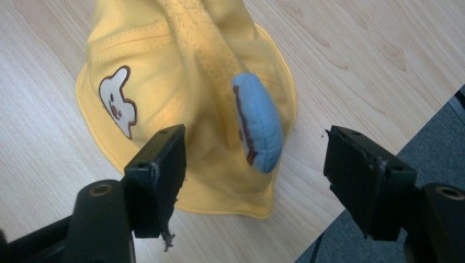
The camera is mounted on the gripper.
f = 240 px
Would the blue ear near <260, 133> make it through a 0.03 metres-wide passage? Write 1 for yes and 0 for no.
1
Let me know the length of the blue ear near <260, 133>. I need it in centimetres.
about 4.1 centimetres
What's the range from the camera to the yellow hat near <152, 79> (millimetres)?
about 134 millimetres
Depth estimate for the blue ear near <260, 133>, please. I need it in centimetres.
about 9.1 centimetres
